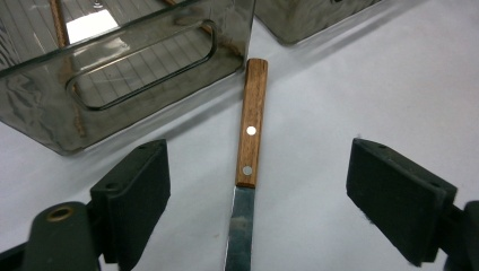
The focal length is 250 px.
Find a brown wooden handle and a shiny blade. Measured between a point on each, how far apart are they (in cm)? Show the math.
Brown wooden handle: pixel (257, 66), depth ≈ 18.4 cm
Shiny blade: pixel (240, 235), depth ≈ 14.3 cm
Offset across the image ≈ 11.1 cm
Depth offset = 18.4 - 14.3 = 4.1 cm
Distance = √(offset across the image² + depth offset²) = √(11.1² + 4.1²) = 11.8 cm
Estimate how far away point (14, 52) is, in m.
0.188
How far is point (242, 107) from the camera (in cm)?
17.4
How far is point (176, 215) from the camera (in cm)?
14.9
